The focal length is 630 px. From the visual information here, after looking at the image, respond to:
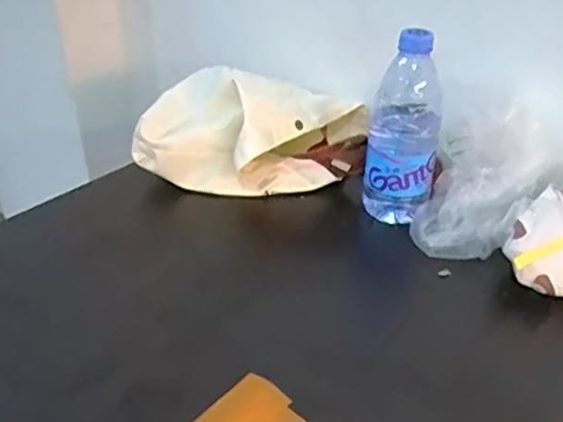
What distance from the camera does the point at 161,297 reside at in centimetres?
59.2

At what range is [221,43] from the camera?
3.297ft

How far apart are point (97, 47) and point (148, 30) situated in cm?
13.8

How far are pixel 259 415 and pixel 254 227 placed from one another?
27.2cm

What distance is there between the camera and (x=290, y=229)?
27.22 inches

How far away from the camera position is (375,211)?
2.252ft

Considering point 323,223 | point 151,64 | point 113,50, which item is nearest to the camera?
point 323,223

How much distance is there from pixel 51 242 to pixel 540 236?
47.5 cm

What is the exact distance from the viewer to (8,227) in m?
0.651

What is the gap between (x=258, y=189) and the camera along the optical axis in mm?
706

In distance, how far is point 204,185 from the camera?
2.336 feet

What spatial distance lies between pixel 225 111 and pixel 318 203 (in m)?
0.148

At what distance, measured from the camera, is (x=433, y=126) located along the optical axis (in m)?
0.628

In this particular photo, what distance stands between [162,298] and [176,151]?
0.174 m

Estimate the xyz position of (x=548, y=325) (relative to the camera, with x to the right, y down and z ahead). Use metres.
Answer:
(0.238, 0.102, 0.560)

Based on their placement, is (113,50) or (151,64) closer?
(151,64)

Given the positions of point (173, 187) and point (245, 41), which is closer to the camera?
point (173, 187)

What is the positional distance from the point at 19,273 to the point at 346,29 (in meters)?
0.639

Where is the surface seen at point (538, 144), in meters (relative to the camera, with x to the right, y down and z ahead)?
(0.257, -0.067, 0.629)

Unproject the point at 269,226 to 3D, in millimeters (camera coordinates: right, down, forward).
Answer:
(-13, 17, 694)

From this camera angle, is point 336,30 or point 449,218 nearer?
point 449,218

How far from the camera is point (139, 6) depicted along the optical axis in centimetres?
100.1

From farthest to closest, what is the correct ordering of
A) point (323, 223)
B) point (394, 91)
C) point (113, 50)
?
point (113, 50), point (323, 223), point (394, 91)
